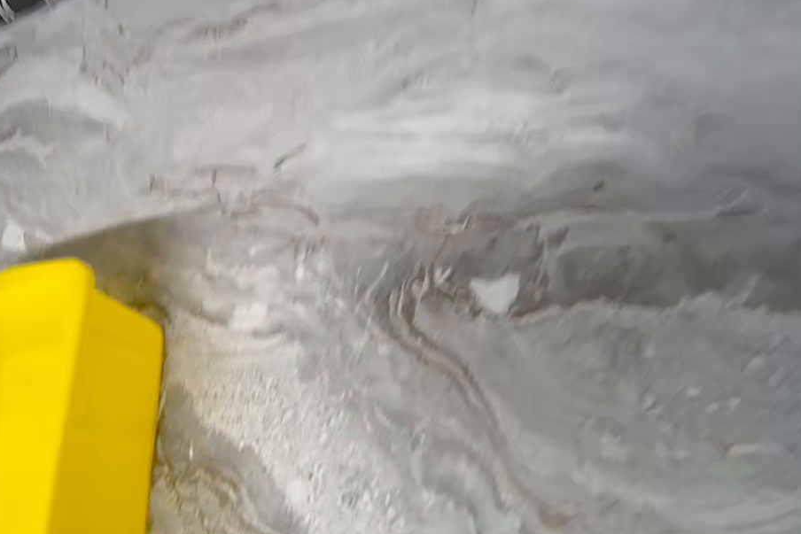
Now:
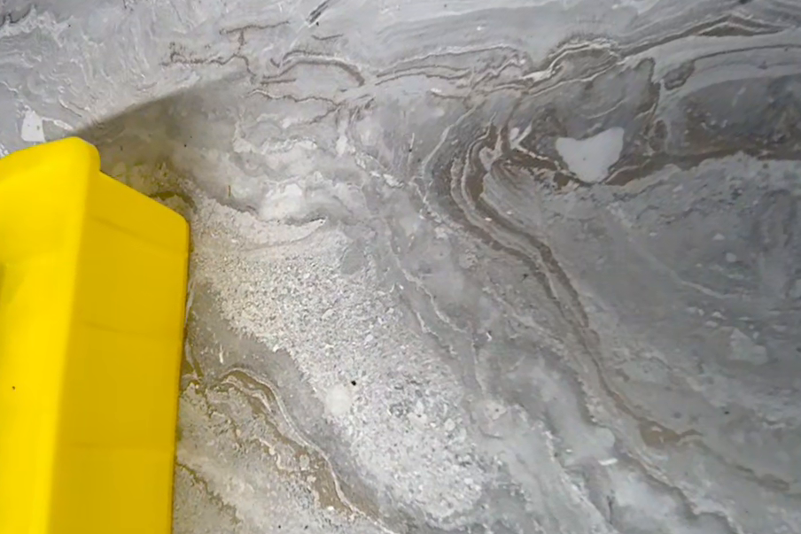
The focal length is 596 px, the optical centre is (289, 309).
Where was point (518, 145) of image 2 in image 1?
[442, 282]
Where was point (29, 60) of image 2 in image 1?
[13, 176]
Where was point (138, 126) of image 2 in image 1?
[118, 243]
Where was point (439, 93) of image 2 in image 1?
[379, 236]
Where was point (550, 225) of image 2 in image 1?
[467, 347]
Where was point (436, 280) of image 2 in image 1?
[379, 389]
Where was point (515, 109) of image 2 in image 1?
[438, 253]
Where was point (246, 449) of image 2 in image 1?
out of view
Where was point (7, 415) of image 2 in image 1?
out of view
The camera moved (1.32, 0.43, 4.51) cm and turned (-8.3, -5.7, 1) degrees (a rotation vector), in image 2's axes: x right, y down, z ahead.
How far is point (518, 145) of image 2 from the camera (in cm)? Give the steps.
Match in image 1: (442, 282)
Lens distortion: small, but non-square pixels can throw off triangulation
Estimated depth ≈ 22.3 cm
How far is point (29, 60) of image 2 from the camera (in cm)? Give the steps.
Match in image 1: (13, 176)
Lens distortion: small, but non-square pixels can throw off triangulation
Estimated depth ≈ 43.7 cm
